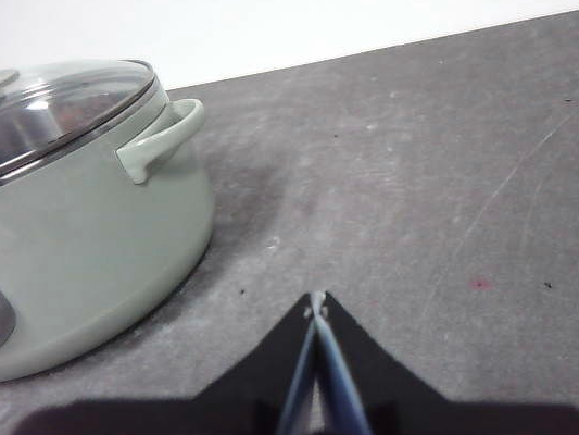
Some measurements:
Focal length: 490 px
estimated depth of the pot at (79, 244):
28.7 cm
shallower of the surface at (160, 50) and the surface at (479, 235):
the surface at (479, 235)
camera-to-surface at (35, 179) distance:
26.7 cm
the surface at (352, 195) range from camera:
41.5 cm
the surface at (479, 235) → the pot at (79, 244) length:
25.0 cm
